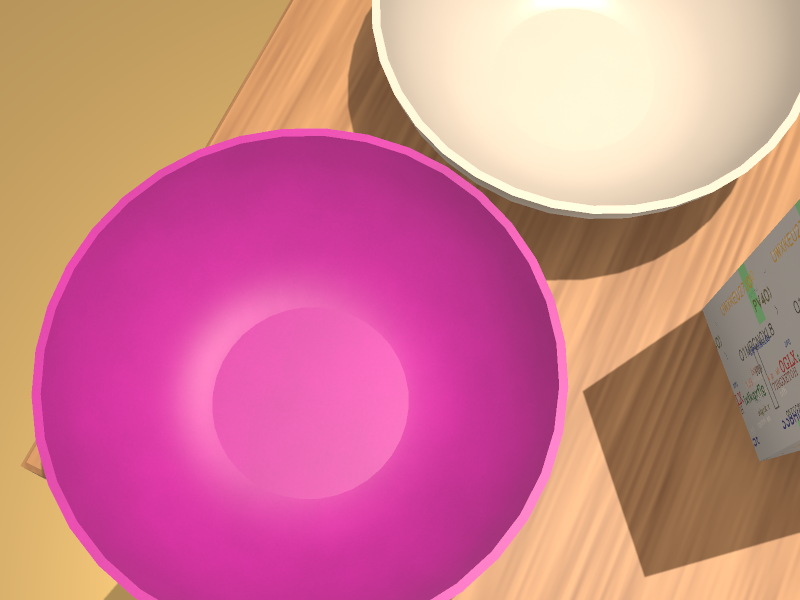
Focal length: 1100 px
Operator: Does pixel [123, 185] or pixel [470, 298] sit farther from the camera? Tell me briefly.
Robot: Looks like pixel [123, 185].
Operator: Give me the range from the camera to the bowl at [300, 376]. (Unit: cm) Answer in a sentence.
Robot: It's about 41 centimetres away.
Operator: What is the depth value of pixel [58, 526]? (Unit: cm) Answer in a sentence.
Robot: Pixel [58, 526] sits about 120 centimetres away.
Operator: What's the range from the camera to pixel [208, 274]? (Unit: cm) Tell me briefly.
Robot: Depth: 41 centimetres.
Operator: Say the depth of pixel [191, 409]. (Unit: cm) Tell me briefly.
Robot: 40 centimetres, roughly.
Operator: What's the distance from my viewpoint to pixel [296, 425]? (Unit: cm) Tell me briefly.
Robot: 40 centimetres.
